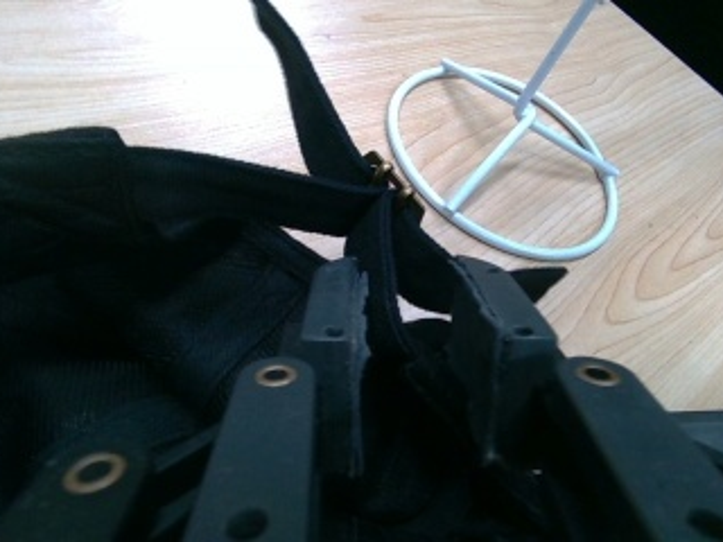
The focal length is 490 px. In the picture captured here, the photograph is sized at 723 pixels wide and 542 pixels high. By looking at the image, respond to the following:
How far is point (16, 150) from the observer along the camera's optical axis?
0.090 metres

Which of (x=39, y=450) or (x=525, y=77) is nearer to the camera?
(x=39, y=450)

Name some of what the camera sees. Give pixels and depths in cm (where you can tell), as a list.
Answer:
- small brass buckle [389,179]
- black cap [46,226]: 10.3 cm

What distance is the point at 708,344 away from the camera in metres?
0.234

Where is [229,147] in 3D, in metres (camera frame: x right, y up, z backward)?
(-0.056, 0.052, -0.206)

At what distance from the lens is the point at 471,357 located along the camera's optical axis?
0.087 m

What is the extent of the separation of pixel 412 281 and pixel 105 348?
3.34 inches

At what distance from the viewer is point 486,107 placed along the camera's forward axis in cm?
28.2

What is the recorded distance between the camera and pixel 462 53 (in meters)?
0.306

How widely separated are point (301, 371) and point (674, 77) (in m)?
0.440

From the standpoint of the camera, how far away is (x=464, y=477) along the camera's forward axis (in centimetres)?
9.3

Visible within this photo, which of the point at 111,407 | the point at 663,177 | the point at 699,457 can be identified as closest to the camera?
the point at 699,457

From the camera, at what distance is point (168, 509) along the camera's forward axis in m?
0.060

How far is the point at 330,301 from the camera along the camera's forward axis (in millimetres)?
87

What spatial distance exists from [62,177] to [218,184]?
30 millimetres

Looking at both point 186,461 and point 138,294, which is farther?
point 138,294

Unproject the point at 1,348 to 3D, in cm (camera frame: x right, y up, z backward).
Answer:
(-8.8, -1.9, -11.7)

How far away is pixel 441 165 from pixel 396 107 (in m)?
0.039
